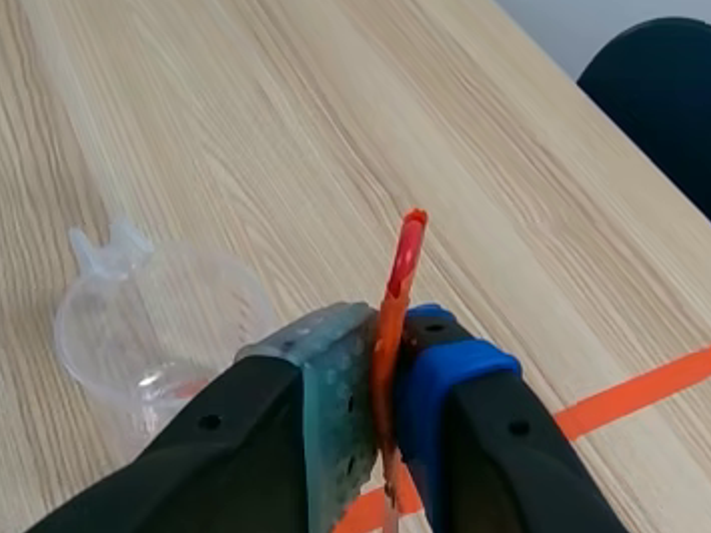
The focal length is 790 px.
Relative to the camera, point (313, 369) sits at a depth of 0.106 m.
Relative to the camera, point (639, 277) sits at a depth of 0.515 m.
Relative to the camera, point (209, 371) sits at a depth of 0.442 m.
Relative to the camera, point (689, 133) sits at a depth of 0.603 m.
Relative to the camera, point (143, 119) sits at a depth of 0.593 m.
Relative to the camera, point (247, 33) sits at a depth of 0.676 m.
